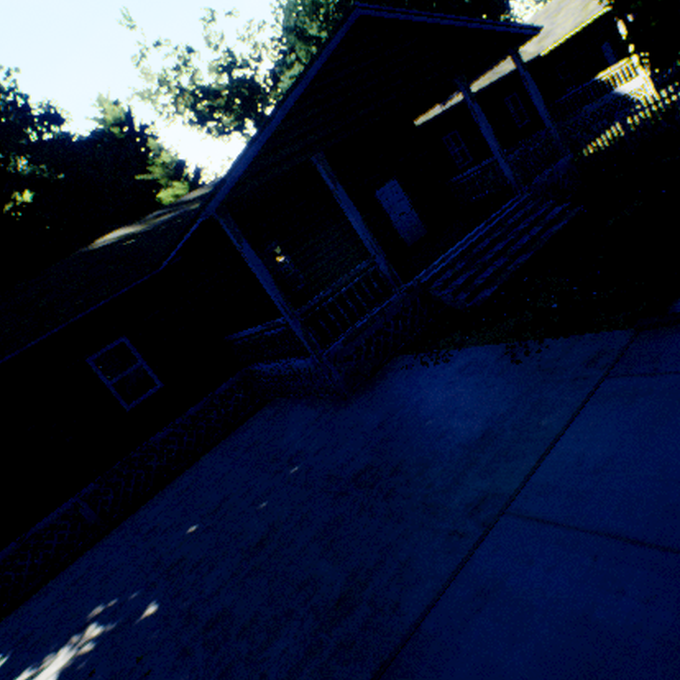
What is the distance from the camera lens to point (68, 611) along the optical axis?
32.3 feet

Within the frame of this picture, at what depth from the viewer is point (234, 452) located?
12.4 m

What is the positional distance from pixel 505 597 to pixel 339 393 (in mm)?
6859

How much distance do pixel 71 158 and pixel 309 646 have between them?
201ft

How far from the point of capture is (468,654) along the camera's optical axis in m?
3.90

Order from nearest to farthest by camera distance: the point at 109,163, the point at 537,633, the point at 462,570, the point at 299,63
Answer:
the point at 537,633, the point at 462,570, the point at 299,63, the point at 109,163

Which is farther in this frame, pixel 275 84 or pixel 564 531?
pixel 275 84

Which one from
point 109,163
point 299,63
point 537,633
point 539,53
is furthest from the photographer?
point 109,163

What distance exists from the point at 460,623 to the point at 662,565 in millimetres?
1602

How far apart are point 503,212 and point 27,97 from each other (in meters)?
68.1

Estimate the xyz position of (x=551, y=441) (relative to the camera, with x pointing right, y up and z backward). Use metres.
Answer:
(2.28, -1.08, -5.50)

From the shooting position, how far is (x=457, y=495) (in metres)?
5.72

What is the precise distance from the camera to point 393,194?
58.5 ft

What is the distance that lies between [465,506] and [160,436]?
1018 centimetres

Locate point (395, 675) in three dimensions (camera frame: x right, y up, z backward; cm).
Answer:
(45, -261, -420)

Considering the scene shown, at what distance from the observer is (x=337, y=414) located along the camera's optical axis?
10371 mm

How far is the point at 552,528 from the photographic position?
442cm

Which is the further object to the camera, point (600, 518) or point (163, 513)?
point (163, 513)

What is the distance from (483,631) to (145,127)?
199ft

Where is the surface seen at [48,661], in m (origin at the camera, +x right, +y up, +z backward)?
(-4.31, -4.79, -8.52)

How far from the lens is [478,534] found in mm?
4973

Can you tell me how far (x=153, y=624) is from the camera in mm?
7448

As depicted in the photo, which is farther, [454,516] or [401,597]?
[454,516]
